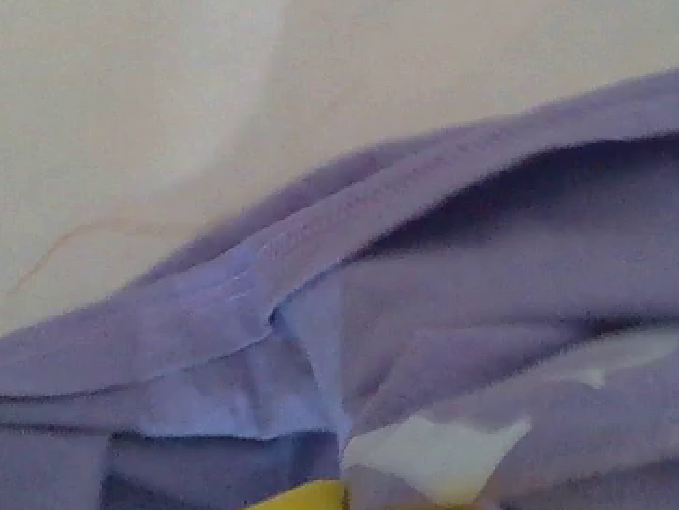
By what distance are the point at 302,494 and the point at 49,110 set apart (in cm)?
17.6

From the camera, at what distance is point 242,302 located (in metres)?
0.196

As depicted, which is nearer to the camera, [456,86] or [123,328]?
[123,328]

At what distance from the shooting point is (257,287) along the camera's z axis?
0.636 feet

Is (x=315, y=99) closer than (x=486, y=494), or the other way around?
(x=486, y=494)

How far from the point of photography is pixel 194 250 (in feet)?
0.752

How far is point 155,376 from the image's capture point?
19.3cm

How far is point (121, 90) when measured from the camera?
9.31 inches

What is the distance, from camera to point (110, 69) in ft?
0.778

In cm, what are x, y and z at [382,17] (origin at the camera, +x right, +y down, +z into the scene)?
(1.8, -9.9, 30.4)

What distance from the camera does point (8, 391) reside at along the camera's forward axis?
18.3 centimetres

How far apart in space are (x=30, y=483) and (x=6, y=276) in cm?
5.7

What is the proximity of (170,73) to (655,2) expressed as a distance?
0.997 feet

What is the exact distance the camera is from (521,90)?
1.093 ft

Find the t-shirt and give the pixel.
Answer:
(586, 228)

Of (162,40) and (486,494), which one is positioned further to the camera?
(162,40)

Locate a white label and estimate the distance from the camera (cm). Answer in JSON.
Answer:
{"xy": [436, 453], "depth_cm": 8.7}

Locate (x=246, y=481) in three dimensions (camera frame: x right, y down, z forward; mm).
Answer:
(-25, 61, 200)
